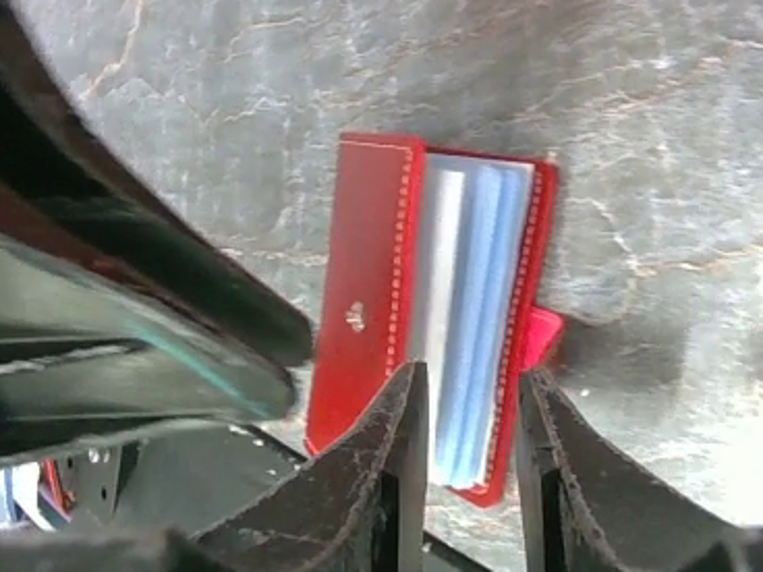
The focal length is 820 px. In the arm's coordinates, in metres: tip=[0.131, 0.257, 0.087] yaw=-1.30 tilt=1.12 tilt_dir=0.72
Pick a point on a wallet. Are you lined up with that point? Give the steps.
Wallet: pixel (440, 231)
Spot straight below the gripper: (673, 372)
Offset right in the picture ~ -0.051 m
Offset up in the picture ~ 0.037 m
Picture right, in the arm's axes = (cos(yaw), sin(yaw)) = (cos(-1.30), sin(-1.30)) = (0.267, -0.964)
Picture up, in the arm's axes = (-sin(yaw), cos(yaw)) = (0.964, 0.267)
Move = offset right * picture right + offset up * picture up = -0.051 * (0.267, -0.964) + 0.037 * (0.964, 0.267) = (0.022, 0.059) m
Goal = tip + move = (0.131, 0.257) + (0.022, 0.059) = (0.153, 0.316) m
Distance to move = sqrt(0.022**2 + 0.059**2) = 0.063 m
Lined up (within 0.02 m)? 0.063 >= 0.02, so no
